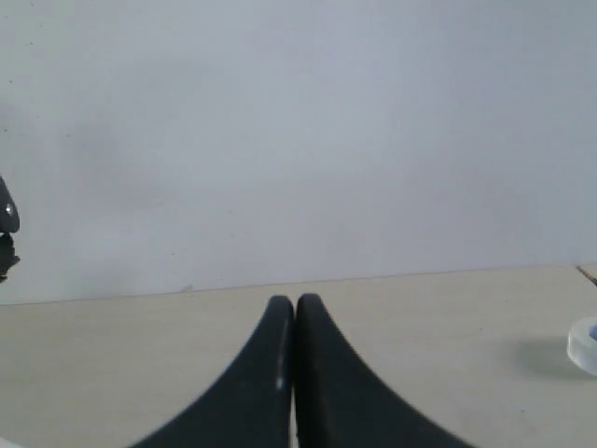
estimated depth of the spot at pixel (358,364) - 8.4 centimeters.
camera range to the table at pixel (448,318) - 60.8 centimeters.
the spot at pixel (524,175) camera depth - 65.4 centimeters.
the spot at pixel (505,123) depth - 62.8 centimeters.
